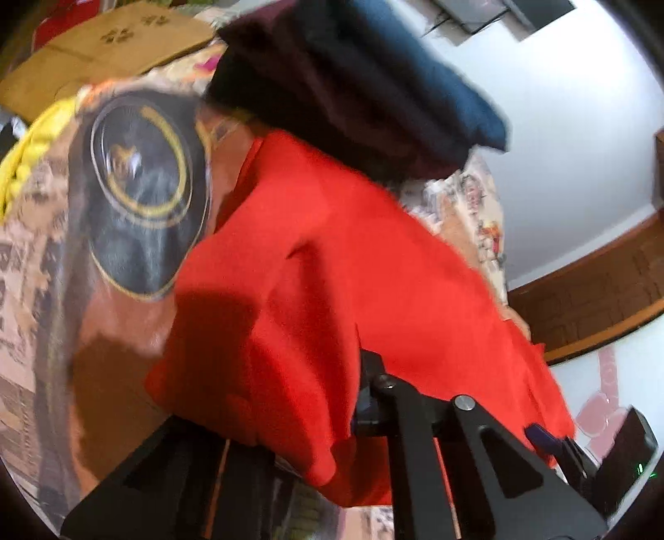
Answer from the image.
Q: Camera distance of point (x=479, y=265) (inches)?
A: It's 15.1 inches away.
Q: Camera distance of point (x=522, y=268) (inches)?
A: It's 70.6 inches away.
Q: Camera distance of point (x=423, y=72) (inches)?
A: It's 5.5 inches away.
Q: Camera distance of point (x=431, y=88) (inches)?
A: It's 5.9 inches away.
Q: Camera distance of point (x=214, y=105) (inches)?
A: It's 7.0 inches away.
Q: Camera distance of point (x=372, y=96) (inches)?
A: It's 6.6 inches away.
